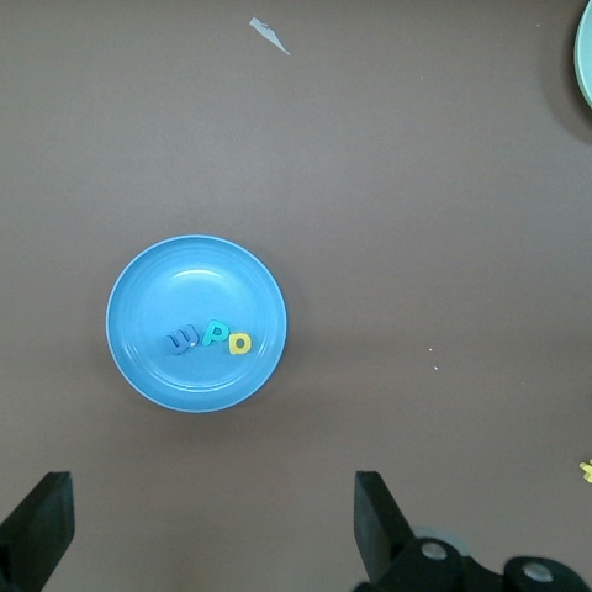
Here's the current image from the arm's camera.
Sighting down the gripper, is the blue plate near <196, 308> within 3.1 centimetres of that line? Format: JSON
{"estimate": false}

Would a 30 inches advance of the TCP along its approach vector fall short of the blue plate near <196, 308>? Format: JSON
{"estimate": false}

